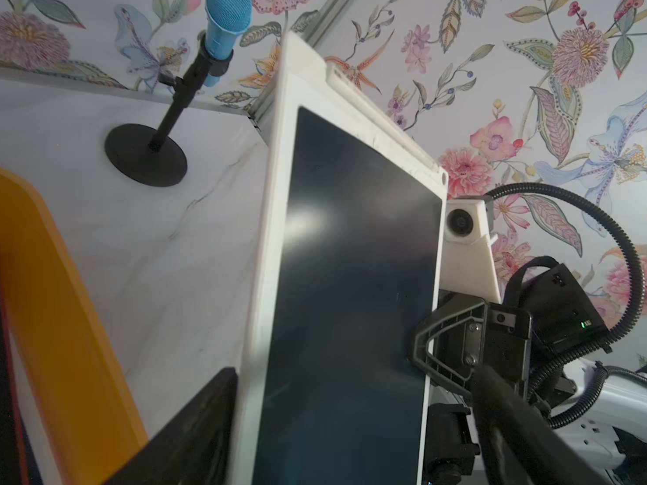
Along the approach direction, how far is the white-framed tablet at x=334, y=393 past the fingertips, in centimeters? 1.4
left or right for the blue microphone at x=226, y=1 left
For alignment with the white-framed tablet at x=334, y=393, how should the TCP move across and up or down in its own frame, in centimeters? left 1.0 / down 2.5
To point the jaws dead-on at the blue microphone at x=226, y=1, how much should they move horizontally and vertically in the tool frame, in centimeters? left 14.1 / up 14.0
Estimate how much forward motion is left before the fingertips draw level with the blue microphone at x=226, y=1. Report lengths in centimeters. 31.7
